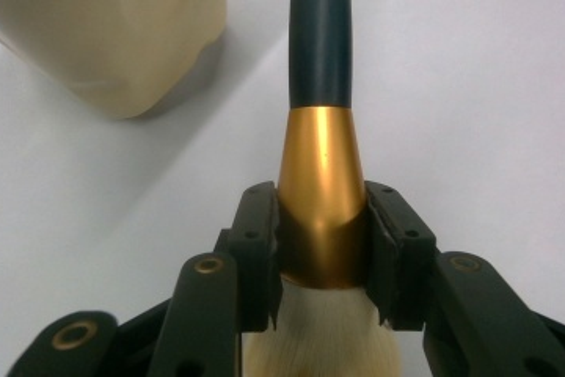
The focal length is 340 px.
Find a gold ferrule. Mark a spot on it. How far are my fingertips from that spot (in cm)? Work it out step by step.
Where the fingertips would meet: pixel (315, 211), depth ~ 11.4 cm
Gold ferrule: pixel (320, 193), depth ~ 7.6 cm
Ahead = object depth - fingertip depth = 7.6 - 11.4 = -3.8 cm
Right of the fingertips ~ -0.2 cm
Down from the fingertips ~ -0.6 cm
Straight-line distance = sqrt(ahead**2 + right**2 + down**2) = sqrt((-3.8)**2 + (-0.2)**2 + (-0.6)**2) = 3.9 cm
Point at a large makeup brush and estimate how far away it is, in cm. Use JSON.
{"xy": [328, 341], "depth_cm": 7.8}
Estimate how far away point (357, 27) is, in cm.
18.3
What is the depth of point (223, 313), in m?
0.054
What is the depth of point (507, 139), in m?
0.183
